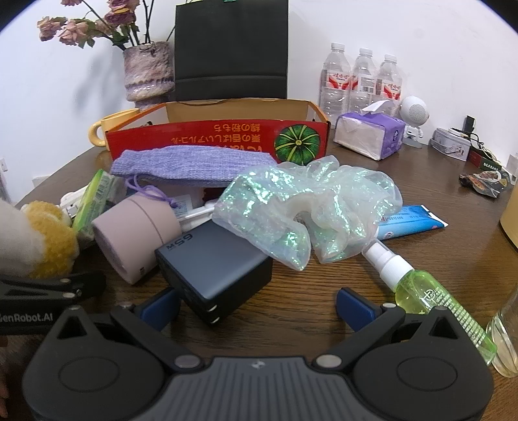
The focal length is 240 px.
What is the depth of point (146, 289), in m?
0.16
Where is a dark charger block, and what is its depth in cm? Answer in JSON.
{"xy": [214, 275], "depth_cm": 13.0}
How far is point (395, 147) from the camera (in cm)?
39.8
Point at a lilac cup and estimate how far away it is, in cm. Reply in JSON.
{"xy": [136, 236], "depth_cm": 13.8}
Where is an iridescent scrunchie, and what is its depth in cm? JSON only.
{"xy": [308, 207], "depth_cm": 17.2}
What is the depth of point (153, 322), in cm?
9.8
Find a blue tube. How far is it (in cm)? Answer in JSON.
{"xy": [411, 220], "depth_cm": 20.0}
